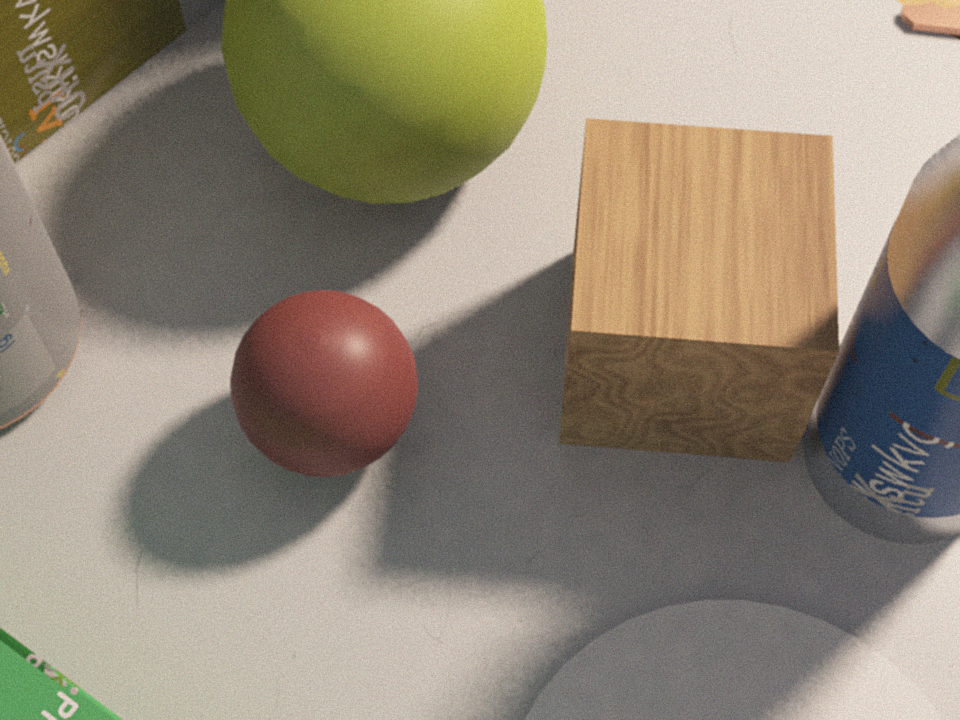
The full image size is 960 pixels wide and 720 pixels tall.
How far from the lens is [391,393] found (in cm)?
30.0

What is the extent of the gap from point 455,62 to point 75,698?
148mm

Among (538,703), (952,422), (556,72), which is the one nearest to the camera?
(952,422)

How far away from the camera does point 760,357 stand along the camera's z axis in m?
0.285

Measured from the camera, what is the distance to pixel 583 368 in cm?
29.5

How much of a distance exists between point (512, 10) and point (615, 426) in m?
0.093

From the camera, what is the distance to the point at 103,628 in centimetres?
30.7

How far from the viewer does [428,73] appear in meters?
0.306

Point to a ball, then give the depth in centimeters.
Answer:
(323, 383), 29.3 centimeters

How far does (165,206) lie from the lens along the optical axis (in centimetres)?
35.8

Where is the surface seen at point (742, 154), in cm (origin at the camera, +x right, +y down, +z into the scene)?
(5.4, -4.2, 30.2)

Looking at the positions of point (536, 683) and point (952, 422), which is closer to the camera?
point (952, 422)

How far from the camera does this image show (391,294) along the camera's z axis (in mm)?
346

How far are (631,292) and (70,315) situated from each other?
5.07 inches

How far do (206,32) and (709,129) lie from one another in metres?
0.149

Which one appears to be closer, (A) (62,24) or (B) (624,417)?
(B) (624,417)

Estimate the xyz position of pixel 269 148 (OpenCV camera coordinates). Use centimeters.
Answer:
(-4.8, -4.8, 33.2)

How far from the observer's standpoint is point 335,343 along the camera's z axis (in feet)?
0.967
